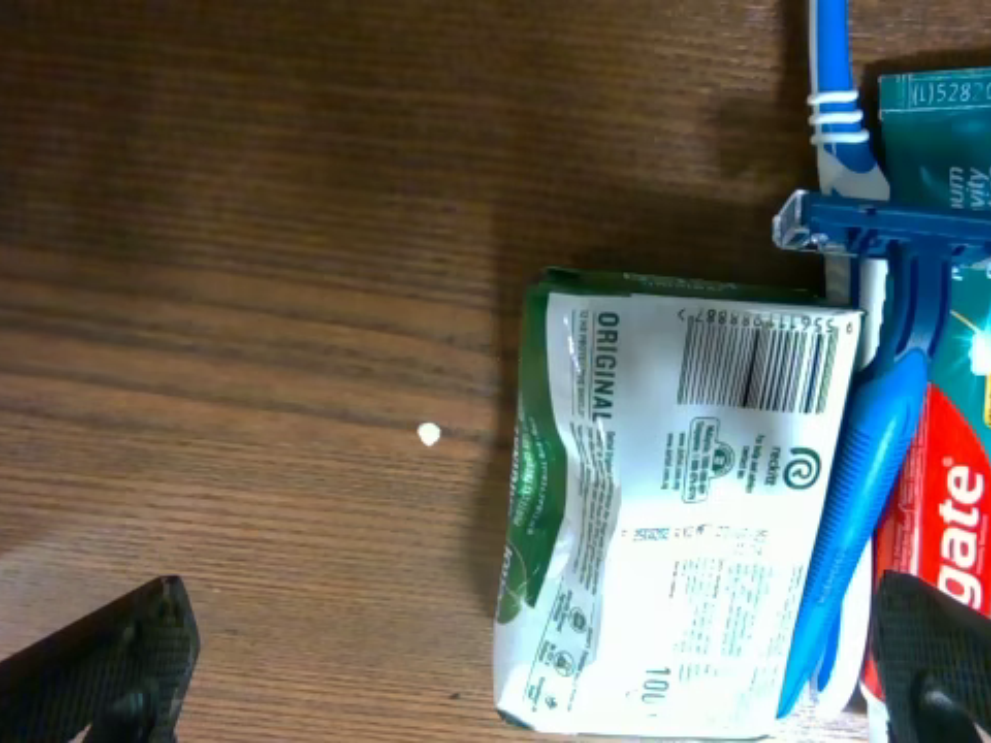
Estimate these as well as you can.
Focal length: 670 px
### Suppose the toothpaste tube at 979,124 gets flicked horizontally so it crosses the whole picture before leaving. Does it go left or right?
left

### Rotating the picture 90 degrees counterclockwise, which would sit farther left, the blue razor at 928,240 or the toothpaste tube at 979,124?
the toothpaste tube

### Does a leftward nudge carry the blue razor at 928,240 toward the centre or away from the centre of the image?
toward the centre

